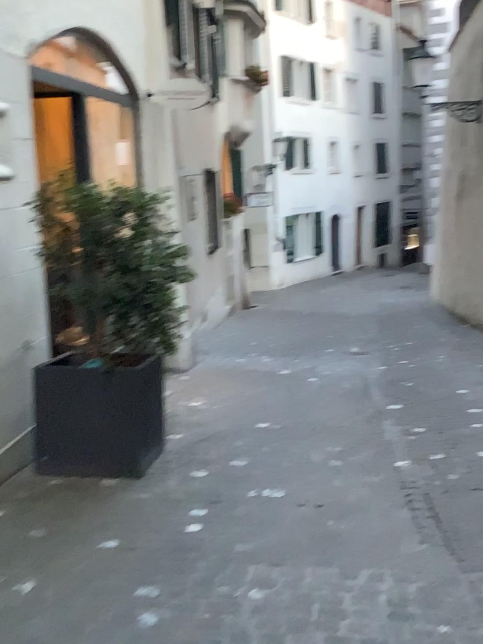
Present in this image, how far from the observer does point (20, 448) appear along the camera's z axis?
14.9ft

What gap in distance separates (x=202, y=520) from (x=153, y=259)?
1481 mm

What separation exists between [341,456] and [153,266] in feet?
5.13

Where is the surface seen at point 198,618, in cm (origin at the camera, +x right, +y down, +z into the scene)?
(-15, 103, 281)

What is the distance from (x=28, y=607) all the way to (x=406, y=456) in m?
2.49

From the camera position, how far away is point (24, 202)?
465 cm

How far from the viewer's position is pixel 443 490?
161 inches

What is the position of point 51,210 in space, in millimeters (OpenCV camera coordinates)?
(-1067, -626, 4497)

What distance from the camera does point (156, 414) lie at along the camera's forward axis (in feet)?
15.1

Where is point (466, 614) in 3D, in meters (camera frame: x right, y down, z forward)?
(0.79, 1.02, 2.82)

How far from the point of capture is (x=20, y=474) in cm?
443

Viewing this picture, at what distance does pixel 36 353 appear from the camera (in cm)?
475

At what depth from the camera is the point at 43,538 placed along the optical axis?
11.6ft

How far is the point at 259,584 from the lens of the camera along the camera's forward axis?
308 centimetres

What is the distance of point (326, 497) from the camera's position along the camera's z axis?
4064 mm

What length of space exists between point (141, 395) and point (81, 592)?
157 centimetres
